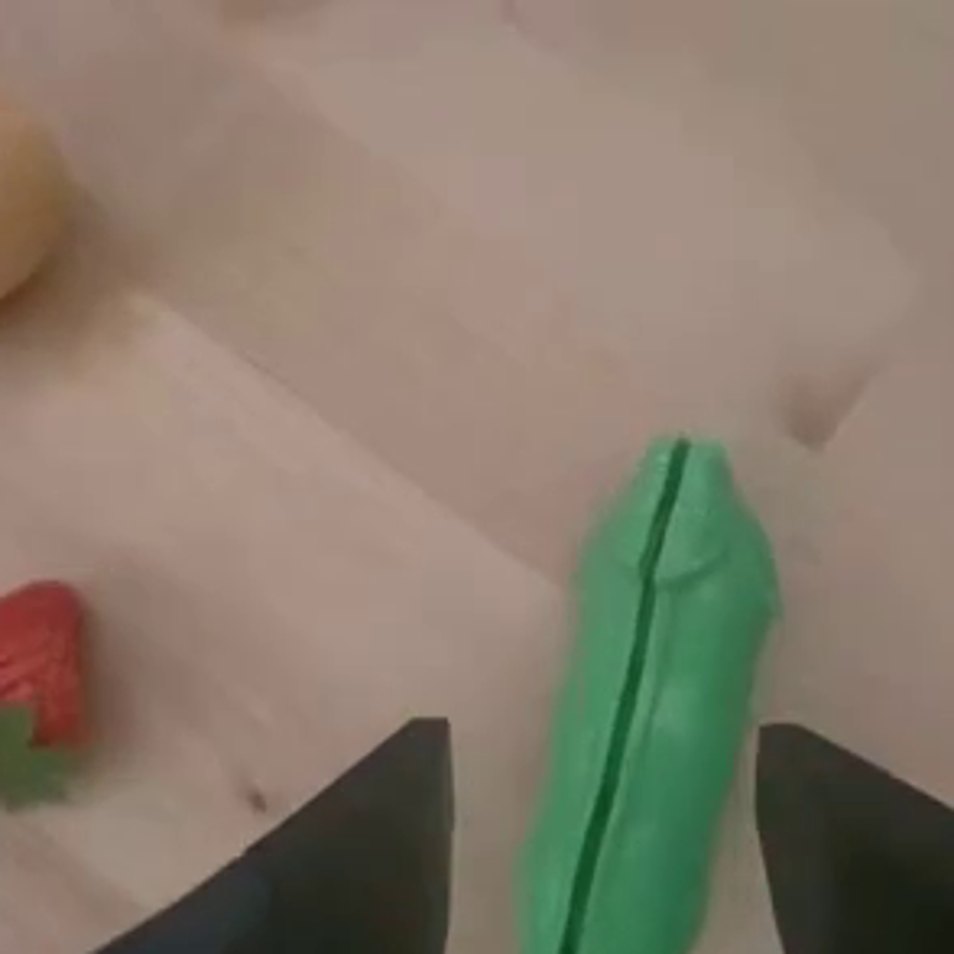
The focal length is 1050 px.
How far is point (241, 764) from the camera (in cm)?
20.8
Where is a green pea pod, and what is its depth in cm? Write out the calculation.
Position in the image: (644, 731)
Edge pixels: (552, 726), (734, 761)
Size in pixels = sqrt((734 - 552)**2 + (761 - 726)**2) = 185 px
Real size ~ 3.0 cm
Depth = focal length * real size / size in pixels = 1050 * 3.0 / 185 = 17.0 cm
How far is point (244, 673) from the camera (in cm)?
20.9
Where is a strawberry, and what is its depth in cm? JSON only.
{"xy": [8, 676], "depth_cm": 18.6}
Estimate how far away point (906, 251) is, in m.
0.195
